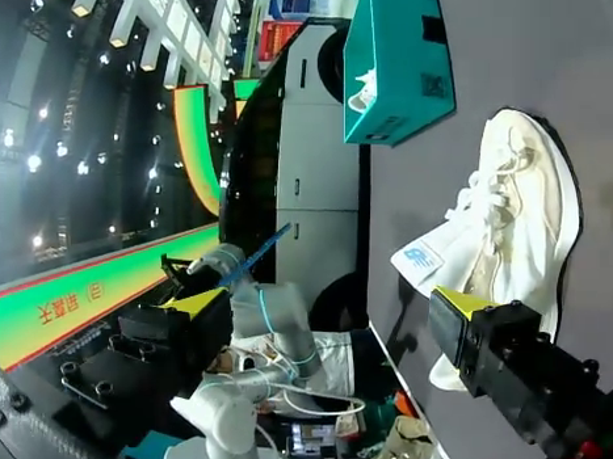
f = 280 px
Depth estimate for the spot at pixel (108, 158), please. Close to 483 cm.
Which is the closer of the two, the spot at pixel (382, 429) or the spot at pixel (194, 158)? I'd say the spot at pixel (382, 429).
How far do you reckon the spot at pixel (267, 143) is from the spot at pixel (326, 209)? They're about 88 cm apart.
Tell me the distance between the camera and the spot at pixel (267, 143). Around 266 cm.
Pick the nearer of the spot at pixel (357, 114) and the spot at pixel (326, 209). The spot at pixel (357, 114) is closer to the camera.
